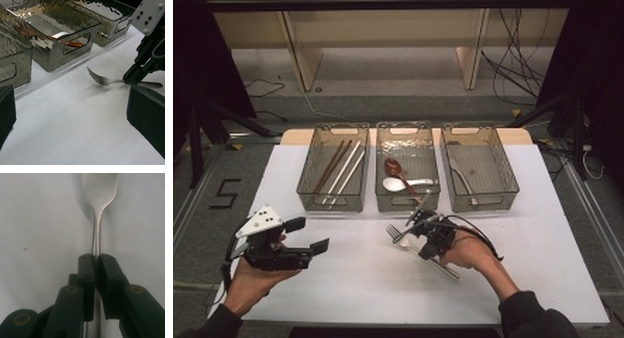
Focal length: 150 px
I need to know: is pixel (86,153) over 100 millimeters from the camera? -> Yep
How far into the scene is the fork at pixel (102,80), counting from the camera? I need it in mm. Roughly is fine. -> ~305 millimeters
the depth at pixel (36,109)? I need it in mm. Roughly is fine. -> ~239 millimeters
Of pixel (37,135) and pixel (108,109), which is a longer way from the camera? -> Pixel (108,109)
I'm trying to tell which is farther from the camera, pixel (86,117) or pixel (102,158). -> Pixel (86,117)
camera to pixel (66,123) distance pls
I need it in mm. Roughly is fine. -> ~237 millimeters
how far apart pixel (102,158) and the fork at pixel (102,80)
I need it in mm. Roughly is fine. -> ~144 millimeters
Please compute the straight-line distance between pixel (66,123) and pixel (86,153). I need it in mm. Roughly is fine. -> ~53 millimeters
